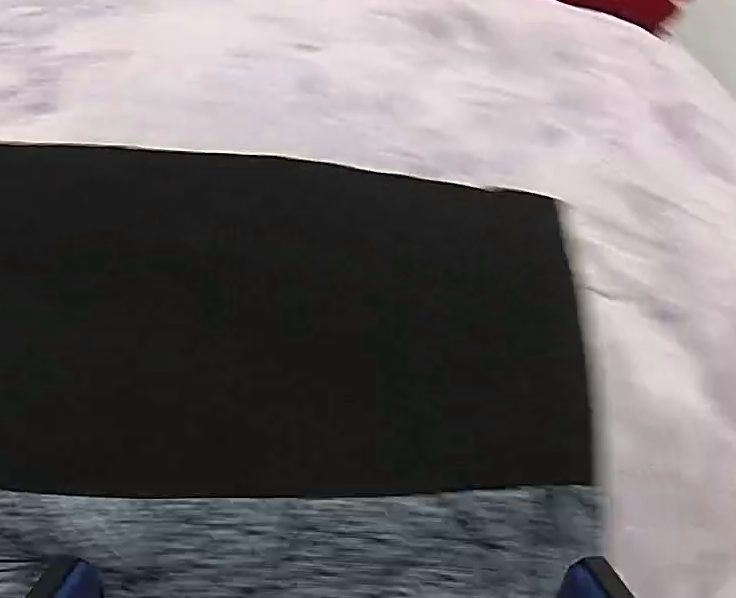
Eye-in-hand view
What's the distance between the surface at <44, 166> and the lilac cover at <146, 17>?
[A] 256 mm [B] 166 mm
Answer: [B] 166 mm
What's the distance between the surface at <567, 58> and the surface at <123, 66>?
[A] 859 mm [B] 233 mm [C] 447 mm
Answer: [B] 233 mm
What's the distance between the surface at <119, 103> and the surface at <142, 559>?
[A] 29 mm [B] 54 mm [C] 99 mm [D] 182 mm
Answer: [D] 182 mm
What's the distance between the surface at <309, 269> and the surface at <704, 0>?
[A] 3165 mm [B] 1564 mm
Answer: [B] 1564 mm
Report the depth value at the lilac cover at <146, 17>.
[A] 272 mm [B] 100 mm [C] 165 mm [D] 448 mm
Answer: [A] 272 mm
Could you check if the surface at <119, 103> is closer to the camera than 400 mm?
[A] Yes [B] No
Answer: [A] Yes
